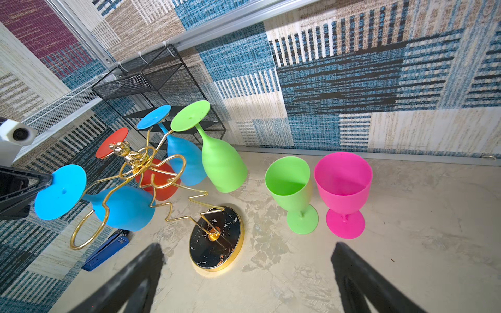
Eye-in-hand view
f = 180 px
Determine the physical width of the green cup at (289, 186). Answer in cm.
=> 6.8 centimetres
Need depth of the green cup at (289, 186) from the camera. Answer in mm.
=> 378 millimetres
